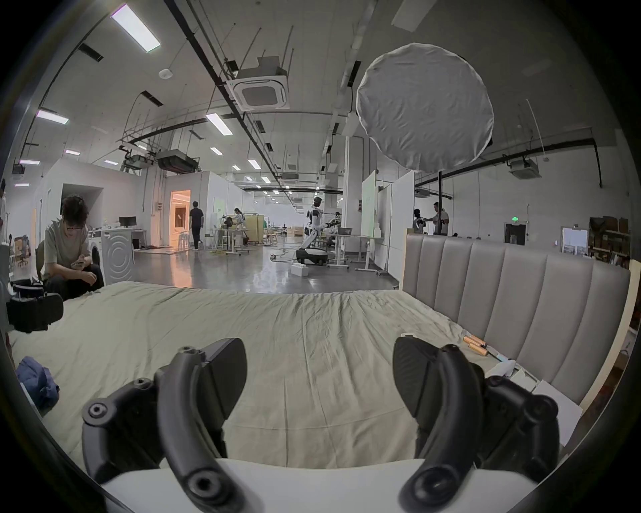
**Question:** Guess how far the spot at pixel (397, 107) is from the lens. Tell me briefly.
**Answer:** Roughly 81.1 cm.

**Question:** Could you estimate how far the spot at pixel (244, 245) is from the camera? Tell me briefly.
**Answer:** Maybe 643.3 cm.

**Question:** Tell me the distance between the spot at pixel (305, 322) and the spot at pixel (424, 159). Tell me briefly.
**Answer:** About 114.6 cm.

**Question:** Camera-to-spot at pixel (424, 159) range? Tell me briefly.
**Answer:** Its depth is about 97.2 cm.

